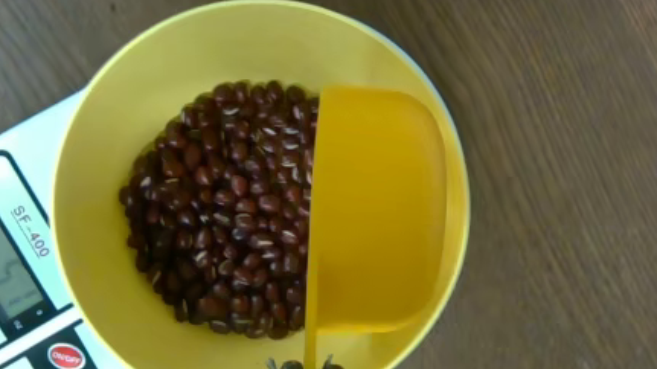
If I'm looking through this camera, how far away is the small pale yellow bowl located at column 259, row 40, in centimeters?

About 16 centimeters

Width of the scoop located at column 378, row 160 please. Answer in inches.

About 1 inch

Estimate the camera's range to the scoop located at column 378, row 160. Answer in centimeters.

About 10 centimeters

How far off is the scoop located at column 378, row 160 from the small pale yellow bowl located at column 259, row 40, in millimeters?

About 75 millimeters

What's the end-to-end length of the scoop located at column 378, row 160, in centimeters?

About 5 centimeters

